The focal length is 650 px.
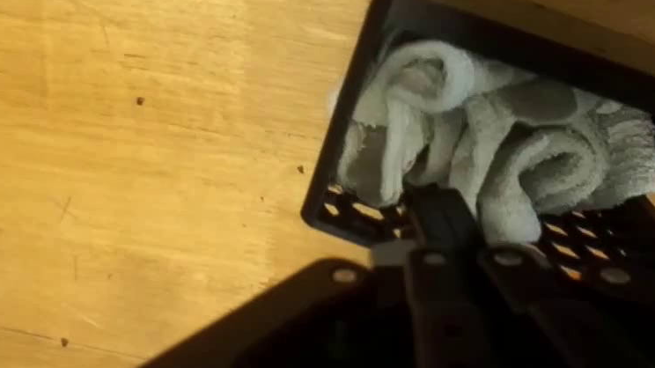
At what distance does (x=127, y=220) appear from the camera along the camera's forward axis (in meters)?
0.370

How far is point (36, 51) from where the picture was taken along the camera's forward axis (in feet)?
1.108

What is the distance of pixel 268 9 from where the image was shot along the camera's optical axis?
0.312 metres

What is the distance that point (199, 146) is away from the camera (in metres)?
0.346

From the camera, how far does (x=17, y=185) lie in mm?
371

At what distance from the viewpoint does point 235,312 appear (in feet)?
0.364

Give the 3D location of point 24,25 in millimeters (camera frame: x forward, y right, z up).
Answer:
(333, -160, 84)

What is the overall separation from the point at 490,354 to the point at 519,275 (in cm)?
3.3

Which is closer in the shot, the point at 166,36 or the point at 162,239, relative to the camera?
the point at 166,36

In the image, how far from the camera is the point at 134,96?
0.340 meters

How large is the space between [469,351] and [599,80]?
0.115 m

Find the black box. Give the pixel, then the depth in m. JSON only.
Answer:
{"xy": [632, 78], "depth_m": 0.179}

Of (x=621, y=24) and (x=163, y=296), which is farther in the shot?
(x=163, y=296)

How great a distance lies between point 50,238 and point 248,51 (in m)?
0.169

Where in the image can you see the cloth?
[485,125]

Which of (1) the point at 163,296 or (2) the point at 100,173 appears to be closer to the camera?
(2) the point at 100,173

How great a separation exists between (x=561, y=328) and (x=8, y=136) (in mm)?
341

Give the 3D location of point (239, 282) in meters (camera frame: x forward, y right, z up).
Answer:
(0.375, -0.051, -0.056)

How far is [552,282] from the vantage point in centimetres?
12.2
